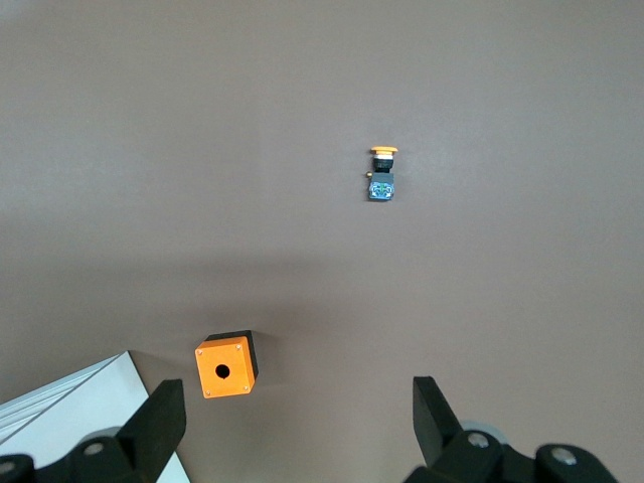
Give the depth of the metal bolt at (559, 453) relative to the camera.
a. 9.7 cm
b. 17.8 cm
c. 32.8 cm
d. 60.3 cm
Answer:
a
How far must the arm move sideways so the gripper is aligned with the metal bolt at (559, 453)?
a. 6.9 cm right
b. 6.9 cm left
Answer:
a
